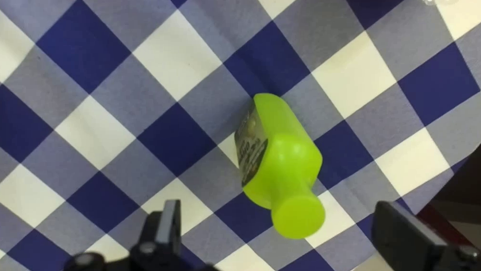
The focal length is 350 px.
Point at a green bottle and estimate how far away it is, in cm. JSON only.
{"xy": [278, 152], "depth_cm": 17.1}
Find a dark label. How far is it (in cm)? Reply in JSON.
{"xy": [250, 137], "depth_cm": 21.0}
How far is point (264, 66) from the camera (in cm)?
23.7
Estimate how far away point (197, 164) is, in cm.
27.1
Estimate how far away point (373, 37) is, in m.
0.23
